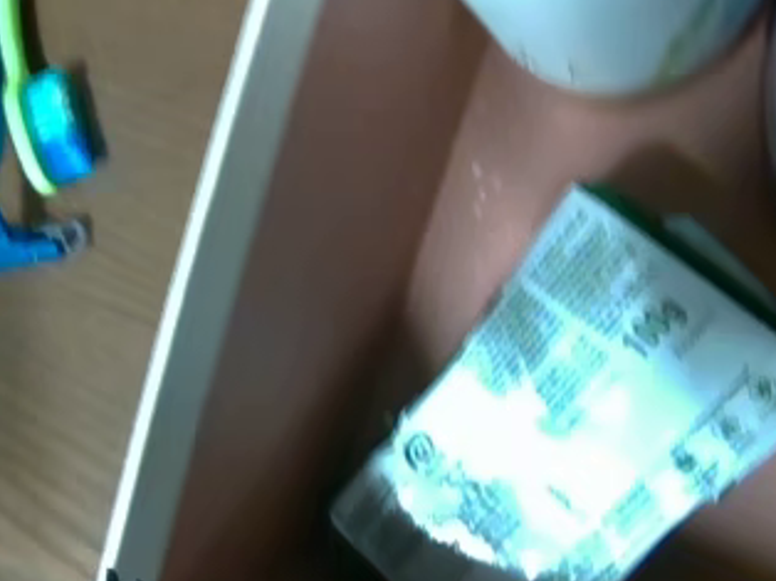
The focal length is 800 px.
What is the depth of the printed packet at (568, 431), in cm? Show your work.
Real size ≈ 4.9 cm
Opposite edges: (473, 332), (665, 532)
Size in the image = sqrt((665 - 473)^2 + (532 - 332)^2) = 277 px
Depth = focal length * real size / size in the image = 800 * 4.9 / 277 = 14.2 cm
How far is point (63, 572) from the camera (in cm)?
23.3
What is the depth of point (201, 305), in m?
0.11
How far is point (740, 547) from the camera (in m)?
0.16
